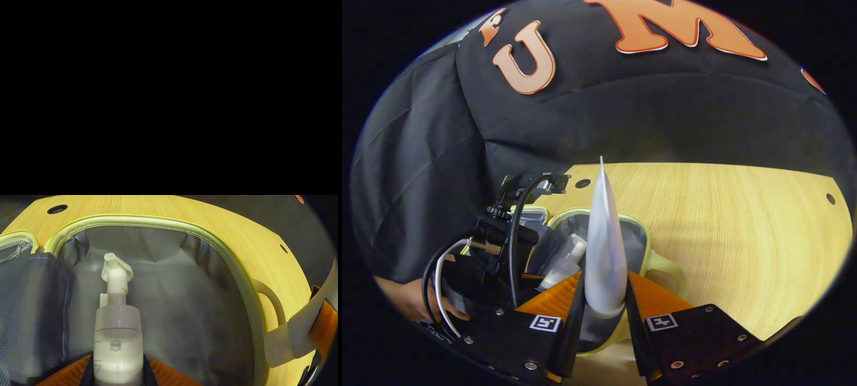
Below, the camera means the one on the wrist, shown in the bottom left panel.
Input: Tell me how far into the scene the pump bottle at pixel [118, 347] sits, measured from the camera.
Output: 0.105 m
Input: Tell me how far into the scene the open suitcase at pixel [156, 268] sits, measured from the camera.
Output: 0.236 m
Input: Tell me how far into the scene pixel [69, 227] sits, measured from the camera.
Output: 0.156 m
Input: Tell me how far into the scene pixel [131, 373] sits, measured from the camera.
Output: 0.099 m
